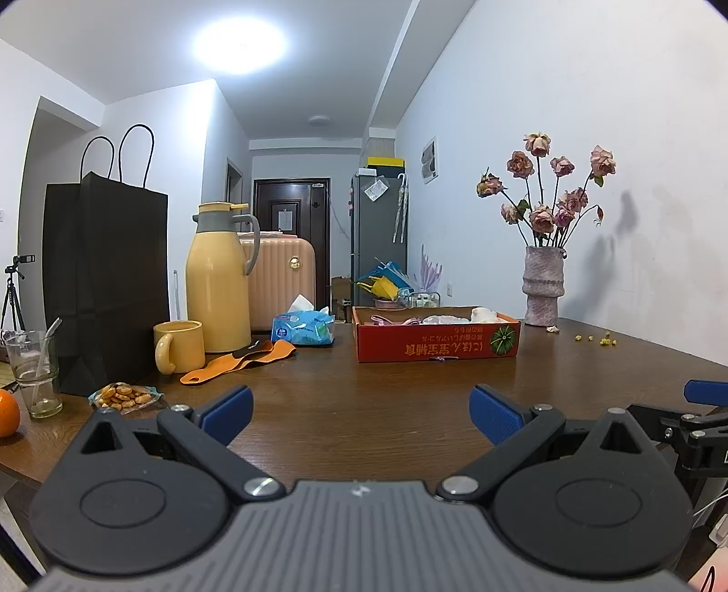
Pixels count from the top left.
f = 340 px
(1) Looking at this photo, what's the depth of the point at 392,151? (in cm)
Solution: 387.0 centimeters.
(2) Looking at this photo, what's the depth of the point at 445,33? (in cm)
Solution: 179.6 centimeters.
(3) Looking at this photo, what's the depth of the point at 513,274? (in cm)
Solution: 146.9 centimeters.
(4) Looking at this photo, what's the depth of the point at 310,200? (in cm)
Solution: 491.7 centimeters.
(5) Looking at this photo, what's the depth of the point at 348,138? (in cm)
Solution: 454.7 centimeters.
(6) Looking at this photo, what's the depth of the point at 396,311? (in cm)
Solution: 83.3 centimeters.
